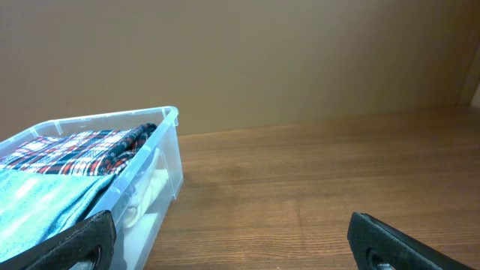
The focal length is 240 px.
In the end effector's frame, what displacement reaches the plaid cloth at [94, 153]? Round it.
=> 19 centimeters to the left, then 8 centimeters down, then 21 centimeters forward
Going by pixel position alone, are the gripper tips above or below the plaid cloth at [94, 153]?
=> below
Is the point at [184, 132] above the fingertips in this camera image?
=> yes
